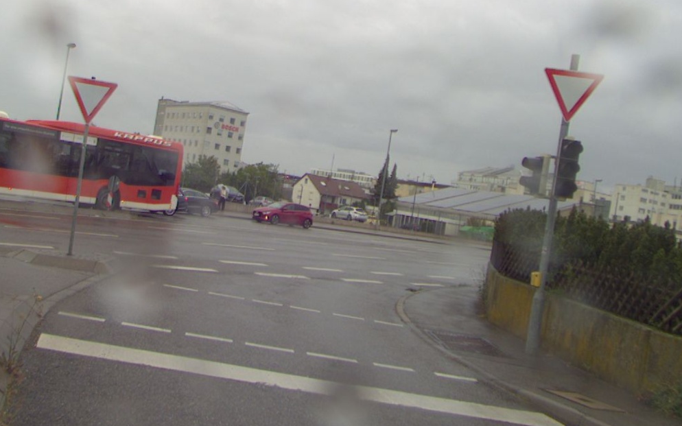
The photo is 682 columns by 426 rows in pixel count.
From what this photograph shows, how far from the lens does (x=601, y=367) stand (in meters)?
9.39

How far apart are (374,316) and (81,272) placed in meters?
5.01

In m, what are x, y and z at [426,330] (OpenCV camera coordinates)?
(1.36, 1.84, 11.51)

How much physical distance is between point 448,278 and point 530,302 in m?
12.0

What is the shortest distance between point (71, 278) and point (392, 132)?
4665cm

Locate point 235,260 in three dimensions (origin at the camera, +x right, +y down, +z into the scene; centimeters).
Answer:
(-272, 116, 1712)

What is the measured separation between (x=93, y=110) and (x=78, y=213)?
12634 millimetres

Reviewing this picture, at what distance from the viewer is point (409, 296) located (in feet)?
53.8

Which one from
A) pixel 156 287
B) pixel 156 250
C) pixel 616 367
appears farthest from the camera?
pixel 156 250

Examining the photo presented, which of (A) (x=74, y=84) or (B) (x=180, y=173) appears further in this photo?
(B) (x=180, y=173)

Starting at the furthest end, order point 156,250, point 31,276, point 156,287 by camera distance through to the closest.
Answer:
point 156,250
point 156,287
point 31,276

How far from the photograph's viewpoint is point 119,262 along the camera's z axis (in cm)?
1131

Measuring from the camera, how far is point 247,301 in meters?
10.8

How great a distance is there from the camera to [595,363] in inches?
374

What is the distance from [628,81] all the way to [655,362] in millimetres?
3891

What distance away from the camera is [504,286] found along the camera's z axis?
13.0 m

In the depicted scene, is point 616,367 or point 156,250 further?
point 156,250

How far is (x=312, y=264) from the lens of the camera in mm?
20133

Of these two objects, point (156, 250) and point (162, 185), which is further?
point (162, 185)

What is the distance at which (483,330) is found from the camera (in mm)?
12446

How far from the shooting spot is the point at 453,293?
18656 millimetres

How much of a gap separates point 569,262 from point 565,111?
2335 mm

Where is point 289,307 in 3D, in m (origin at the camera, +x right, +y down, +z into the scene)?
(-0.87, 1.46, 10.98)
